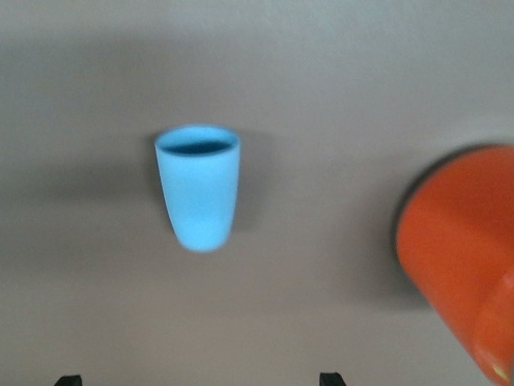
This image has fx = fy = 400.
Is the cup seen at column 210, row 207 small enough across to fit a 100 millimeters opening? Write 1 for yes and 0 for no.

1

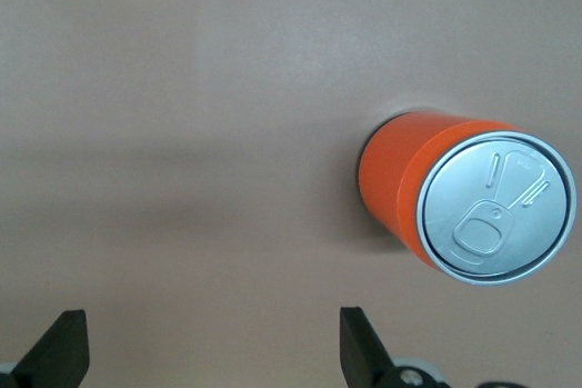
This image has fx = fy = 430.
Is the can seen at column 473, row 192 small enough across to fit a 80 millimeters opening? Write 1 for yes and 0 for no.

0

